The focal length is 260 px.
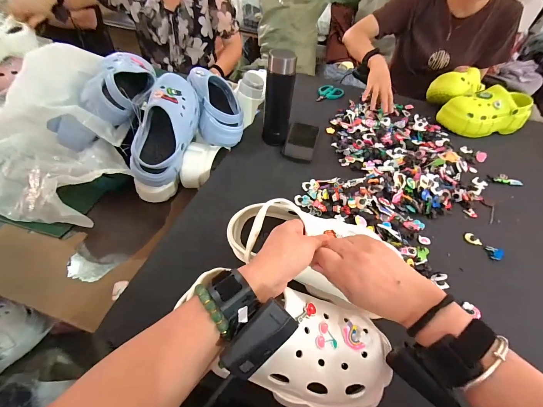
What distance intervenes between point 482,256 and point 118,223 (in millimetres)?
751

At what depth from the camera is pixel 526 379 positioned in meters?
0.214

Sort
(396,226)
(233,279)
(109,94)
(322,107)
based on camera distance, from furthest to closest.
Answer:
(322,107)
(109,94)
(396,226)
(233,279)

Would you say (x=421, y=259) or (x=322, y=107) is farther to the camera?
(x=322, y=107)

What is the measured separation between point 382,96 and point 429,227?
0.451 meters

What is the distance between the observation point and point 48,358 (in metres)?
0.628

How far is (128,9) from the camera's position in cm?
108.1

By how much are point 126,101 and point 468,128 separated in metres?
0.899

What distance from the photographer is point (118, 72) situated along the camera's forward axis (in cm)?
59.6

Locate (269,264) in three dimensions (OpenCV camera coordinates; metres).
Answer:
(-0.002, 0.064, 0.273)

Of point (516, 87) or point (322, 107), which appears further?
point (516, 87)

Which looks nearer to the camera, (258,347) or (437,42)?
(258,347)

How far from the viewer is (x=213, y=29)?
3.717 feet

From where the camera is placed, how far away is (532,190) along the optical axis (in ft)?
1.989

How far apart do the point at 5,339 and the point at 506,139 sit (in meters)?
1.336

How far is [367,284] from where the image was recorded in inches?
11.00

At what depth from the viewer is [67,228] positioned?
56.0 centimetres

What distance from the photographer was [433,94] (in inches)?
32.99

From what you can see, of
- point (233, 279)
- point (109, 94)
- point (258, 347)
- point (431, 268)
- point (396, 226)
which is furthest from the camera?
point (109, 94)

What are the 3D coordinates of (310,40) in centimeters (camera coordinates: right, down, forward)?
(30.3, -127.5, 203.4)

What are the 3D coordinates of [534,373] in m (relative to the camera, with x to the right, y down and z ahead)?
(0.218, 0.141, 0.215)

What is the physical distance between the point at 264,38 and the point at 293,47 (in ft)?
0.968

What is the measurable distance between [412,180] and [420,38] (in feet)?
2.266
